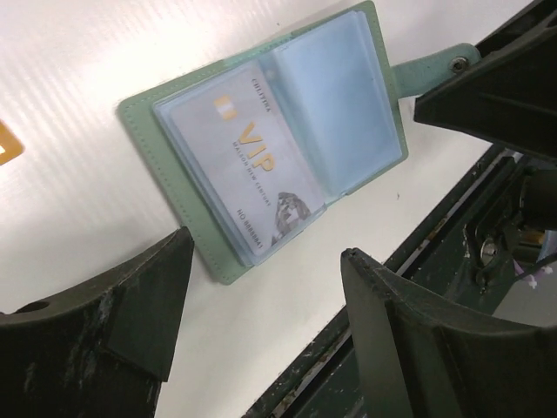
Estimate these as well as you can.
Q: If objects are stored in an array ordered by image column, with index 0 at the left, which gets index 0: the silvery credit card at column 229, row 121 or the thin golden-tan credit card at column 10, row 147?
A: the thin golden-tan credit card
Q: Would moving the gripper leftward in the image take it from the silvery credit card at column 229, row 121 toward the thin golden-tan credit card at column 10, row 147?
A: yes
